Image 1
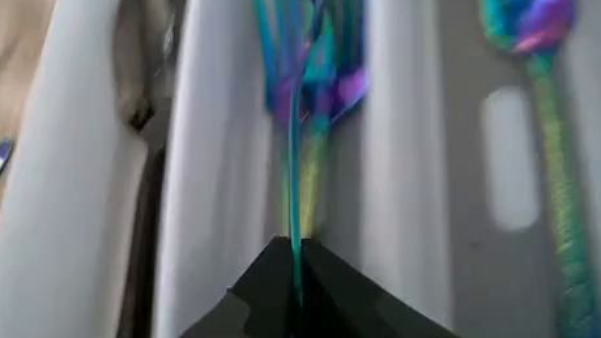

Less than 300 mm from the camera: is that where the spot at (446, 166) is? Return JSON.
{"answer": true}

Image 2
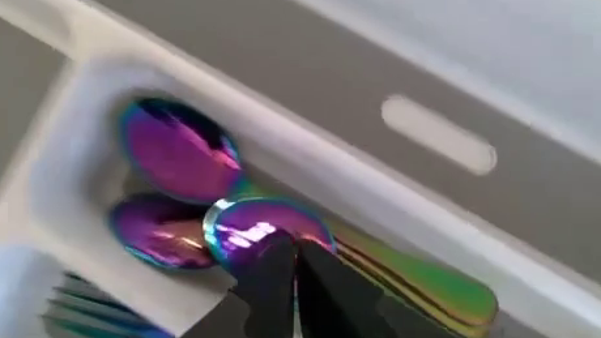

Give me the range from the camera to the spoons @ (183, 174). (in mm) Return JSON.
{"answer_mm": 125}

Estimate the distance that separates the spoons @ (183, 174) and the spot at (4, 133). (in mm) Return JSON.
{"answer_mm": 83}

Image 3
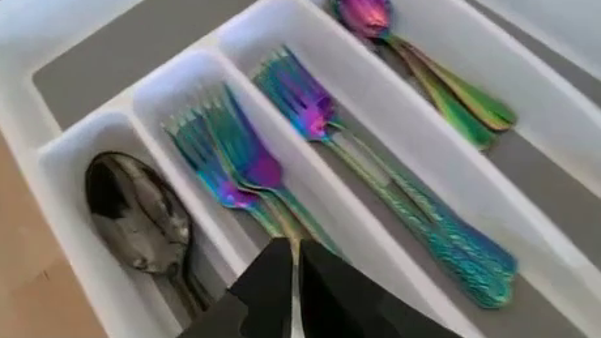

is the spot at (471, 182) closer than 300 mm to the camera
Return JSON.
{"answer": true}

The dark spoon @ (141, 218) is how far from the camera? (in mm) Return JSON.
{"answer_mm": 207}

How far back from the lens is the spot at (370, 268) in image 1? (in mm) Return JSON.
{"answer_mm": 115}

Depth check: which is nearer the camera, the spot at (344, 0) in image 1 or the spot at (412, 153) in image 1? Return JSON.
{"answer": "spot at (412, 153) in image 1"}

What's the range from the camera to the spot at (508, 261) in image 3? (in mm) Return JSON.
{"answer_mm": 214}

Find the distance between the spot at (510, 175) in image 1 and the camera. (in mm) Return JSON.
{"answer_mm": 127}

